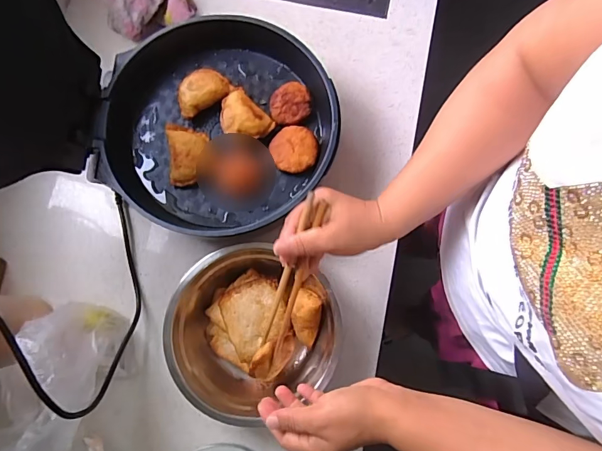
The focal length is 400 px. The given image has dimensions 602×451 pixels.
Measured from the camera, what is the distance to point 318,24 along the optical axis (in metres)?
0.67

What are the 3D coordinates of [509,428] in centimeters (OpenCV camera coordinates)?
(17.6, 17.1, 33.6)

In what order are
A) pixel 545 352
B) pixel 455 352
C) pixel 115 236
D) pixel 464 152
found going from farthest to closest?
pixel 115 236, pixel 455 352, pixel 464 152, pixel 545 352

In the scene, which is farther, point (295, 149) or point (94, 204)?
point (94, 204)

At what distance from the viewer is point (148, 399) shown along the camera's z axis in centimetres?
56.1

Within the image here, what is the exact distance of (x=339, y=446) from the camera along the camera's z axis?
13.97 inches

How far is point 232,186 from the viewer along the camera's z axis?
1.803 feet

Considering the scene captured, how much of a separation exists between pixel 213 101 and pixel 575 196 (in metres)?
0.47

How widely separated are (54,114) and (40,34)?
98 mm

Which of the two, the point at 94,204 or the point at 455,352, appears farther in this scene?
the point at 94,204

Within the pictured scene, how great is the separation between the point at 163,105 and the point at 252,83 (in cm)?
13.3

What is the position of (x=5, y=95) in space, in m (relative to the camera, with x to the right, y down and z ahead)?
(-0.327, -0.145, 0.457)

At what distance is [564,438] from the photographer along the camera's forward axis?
0.33m

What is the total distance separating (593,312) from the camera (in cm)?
21.4

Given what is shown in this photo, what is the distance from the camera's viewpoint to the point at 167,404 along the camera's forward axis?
0.56m

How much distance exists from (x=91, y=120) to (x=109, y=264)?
203mm

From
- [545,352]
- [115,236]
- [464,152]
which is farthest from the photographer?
[115,236]

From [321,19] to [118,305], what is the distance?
21.64 inches

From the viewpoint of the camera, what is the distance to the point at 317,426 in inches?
14.13

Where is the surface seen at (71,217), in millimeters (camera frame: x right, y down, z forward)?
(-347, -11, 621)

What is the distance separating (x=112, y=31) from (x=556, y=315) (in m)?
0.75

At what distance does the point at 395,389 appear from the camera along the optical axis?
37.9 centimetres

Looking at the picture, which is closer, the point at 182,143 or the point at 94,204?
the point at 182,143
